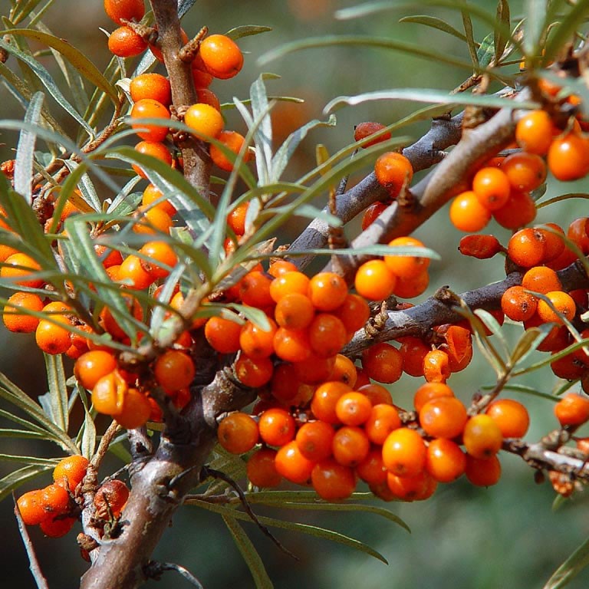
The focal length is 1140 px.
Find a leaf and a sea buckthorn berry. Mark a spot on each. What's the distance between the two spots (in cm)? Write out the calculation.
Leaf: pixel (428, 97), depth ≈ 17.9 cm
Sea buckthorn berry: pixel (404, 452), depth ≈ 18.6 cm
Difference in the image plane ≈ 5.7 cm
Depth difference = 18.6 − 17.9 = 0.7 cm
Total distance = √(difference in the image plane² + depth difference²) = √(5.7² + 0.7²) = 5.7 cm
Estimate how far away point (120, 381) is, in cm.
18.9
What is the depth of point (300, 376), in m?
0.20
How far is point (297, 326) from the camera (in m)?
0.19
